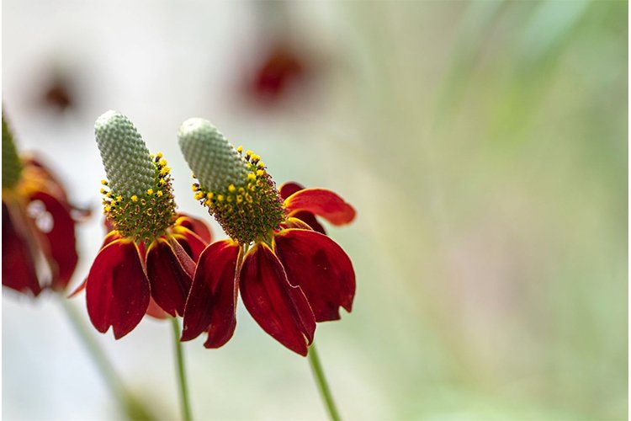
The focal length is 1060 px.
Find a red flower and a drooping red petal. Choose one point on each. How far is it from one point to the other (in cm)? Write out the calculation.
Red flower: at (275, 255), depth ≈ 19.5 cm
Drooping red petal: at (276, 300), depth ≈ 19.1 cm
Gap across the image ≈ 0.8 cm
Depth gap = 19.5 − 19.1 = 0.4 cm
Straight-line distance = √(gap across the image² + depth gap²) = √(0.8² + 0.4²) = 0.9 cm
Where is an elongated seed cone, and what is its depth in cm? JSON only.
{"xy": [124, 155], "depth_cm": 18.9}
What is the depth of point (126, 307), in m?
0.196
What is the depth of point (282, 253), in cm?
19.8
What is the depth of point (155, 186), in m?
0.197
